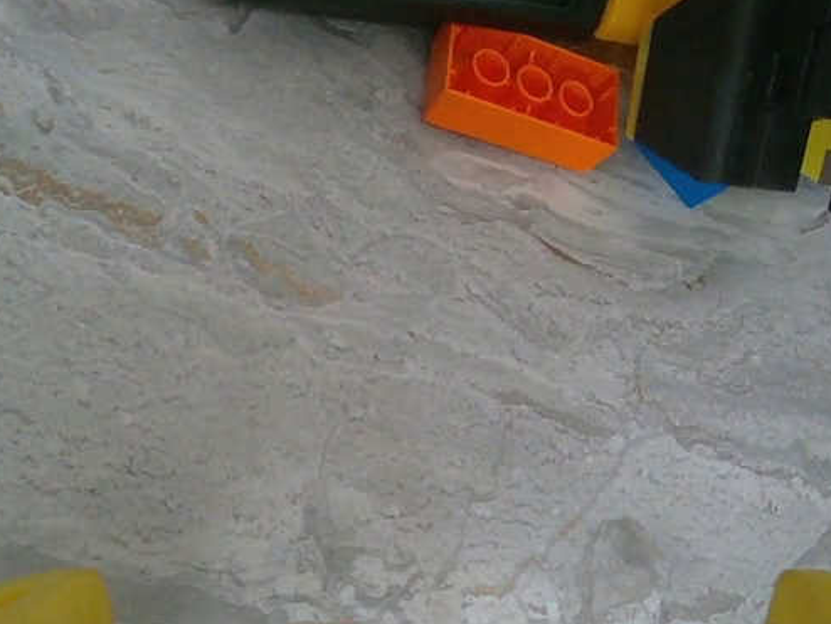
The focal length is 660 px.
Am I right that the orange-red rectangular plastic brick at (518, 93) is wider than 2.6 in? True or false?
False.
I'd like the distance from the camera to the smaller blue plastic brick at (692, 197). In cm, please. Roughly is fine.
25 cm.
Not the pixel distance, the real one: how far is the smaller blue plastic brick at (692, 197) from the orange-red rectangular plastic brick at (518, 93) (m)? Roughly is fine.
0.09 m.
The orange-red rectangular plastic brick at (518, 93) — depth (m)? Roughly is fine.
0.21 m.
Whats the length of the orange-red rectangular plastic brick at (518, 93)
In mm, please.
66 mm.
